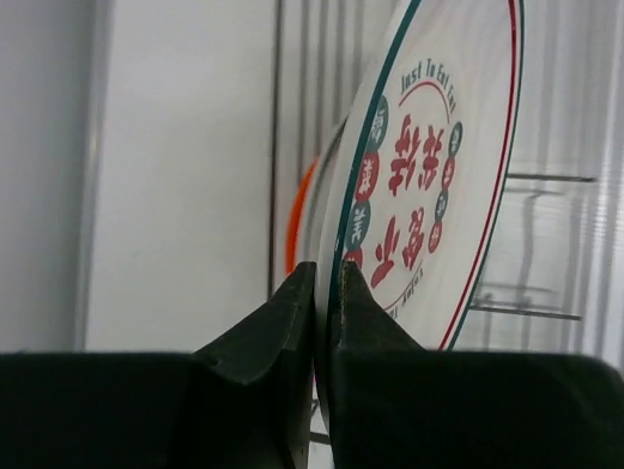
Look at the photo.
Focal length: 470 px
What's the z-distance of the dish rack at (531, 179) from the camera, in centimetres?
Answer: I'd say 36.4 centimeters.
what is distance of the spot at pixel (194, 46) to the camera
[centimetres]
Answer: The depth is 44.0 centimeters.
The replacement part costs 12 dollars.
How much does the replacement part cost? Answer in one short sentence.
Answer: The replacement part costs 12 dollars.
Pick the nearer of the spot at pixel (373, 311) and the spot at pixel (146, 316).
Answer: I'd say the spot at pixel (373, 311).
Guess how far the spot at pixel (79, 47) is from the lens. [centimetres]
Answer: 52.0 centimeters from the camera.
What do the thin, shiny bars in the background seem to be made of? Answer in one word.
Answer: Metal
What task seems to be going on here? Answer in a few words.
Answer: Handling a plate at a dish rack
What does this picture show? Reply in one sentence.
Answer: A black gripper holds a white plate with red characters and a green and red rim in front of a wire rack.
